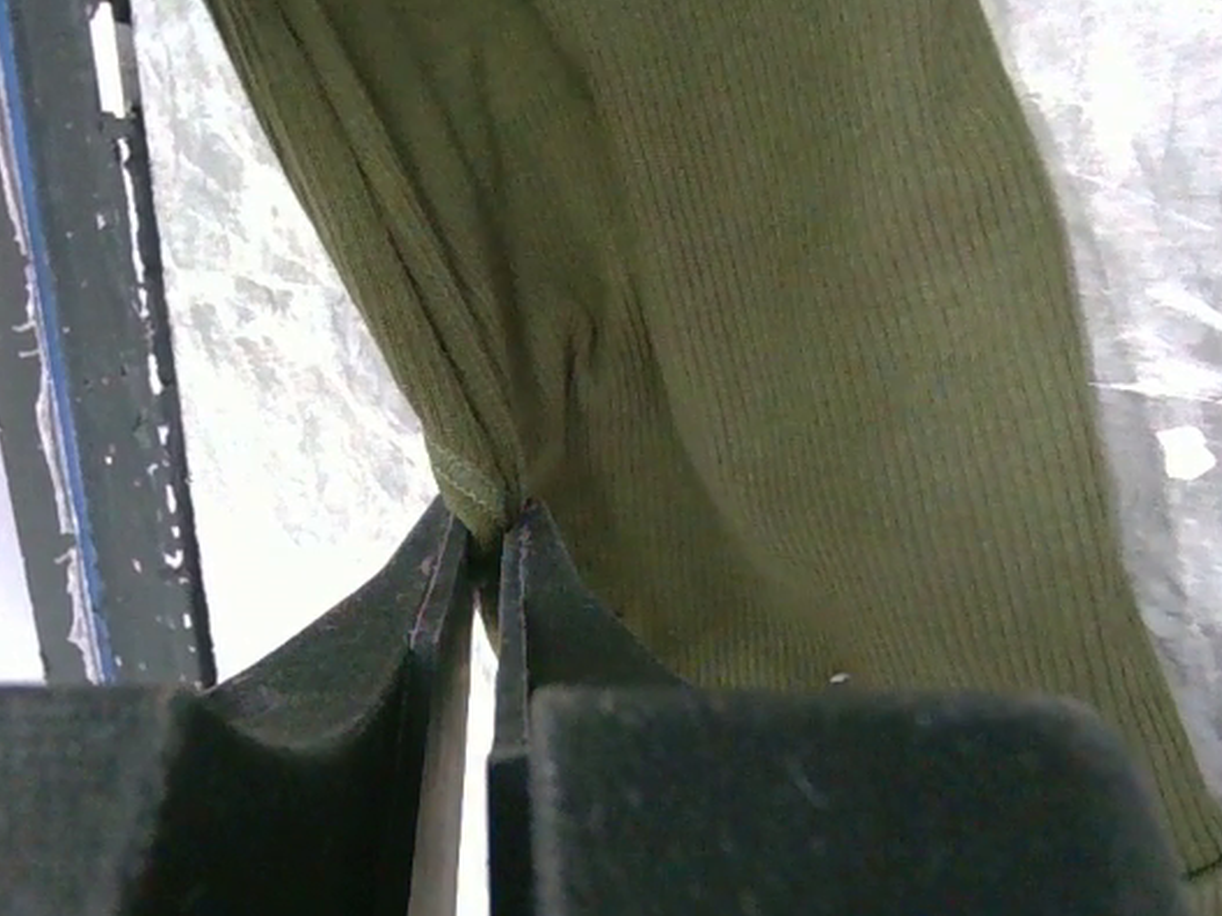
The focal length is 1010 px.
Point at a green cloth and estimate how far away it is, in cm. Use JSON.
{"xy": [636, 103], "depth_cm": 16.1}
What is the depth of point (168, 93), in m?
0.272
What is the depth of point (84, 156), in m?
0.305
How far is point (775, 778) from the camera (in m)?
0.032
